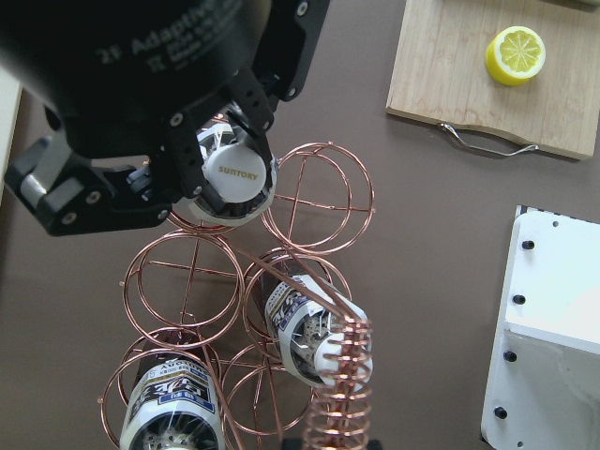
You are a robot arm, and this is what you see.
The point at [484, 427] lies at roughly 0.457 m from the camera.
From the viewpoint of this photo, the point at [207, 270] is 0.458 m away.
The distance of the point at [91, 179] from the point at [517, 360] is about 0.455 m.
